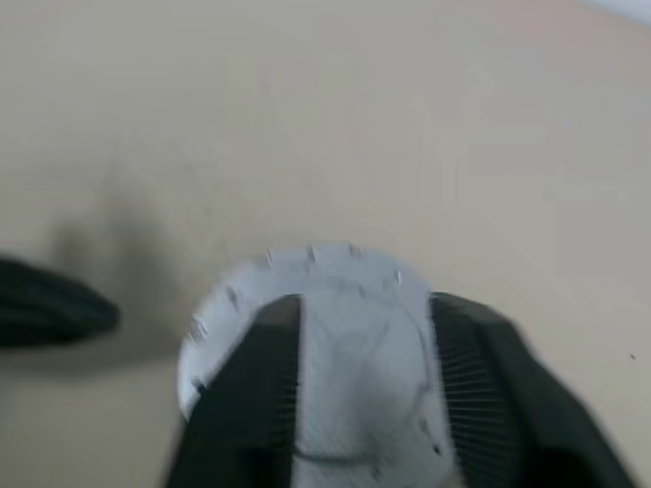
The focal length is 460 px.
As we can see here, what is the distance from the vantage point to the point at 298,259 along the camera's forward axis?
15.1cm

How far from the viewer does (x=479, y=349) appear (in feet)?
0.242

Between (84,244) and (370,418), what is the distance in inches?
6.66

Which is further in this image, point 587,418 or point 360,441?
point 360,441

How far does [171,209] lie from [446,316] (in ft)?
0.610

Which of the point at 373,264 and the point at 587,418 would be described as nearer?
the point at 587,418

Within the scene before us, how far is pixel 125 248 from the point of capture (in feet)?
0.719

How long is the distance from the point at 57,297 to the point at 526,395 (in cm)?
14.7

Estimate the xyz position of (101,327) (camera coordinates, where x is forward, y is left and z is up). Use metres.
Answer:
(0.159, 0.079, -0.030)

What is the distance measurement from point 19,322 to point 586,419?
16.1 cm

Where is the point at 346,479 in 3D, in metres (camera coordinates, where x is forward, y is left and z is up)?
(0.114, -0.005, -0.059)

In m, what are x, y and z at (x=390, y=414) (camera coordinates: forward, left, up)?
(0.119, -0.017, -0.044)

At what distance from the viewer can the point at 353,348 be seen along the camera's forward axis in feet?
0.396

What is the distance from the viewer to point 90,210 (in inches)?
9.24

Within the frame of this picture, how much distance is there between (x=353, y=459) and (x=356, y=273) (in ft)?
0.165

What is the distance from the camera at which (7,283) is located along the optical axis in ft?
0.479

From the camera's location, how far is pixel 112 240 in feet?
0.728

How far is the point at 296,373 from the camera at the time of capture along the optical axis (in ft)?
0.251

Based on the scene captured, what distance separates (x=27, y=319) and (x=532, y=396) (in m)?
0.153

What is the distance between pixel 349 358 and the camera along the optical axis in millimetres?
121
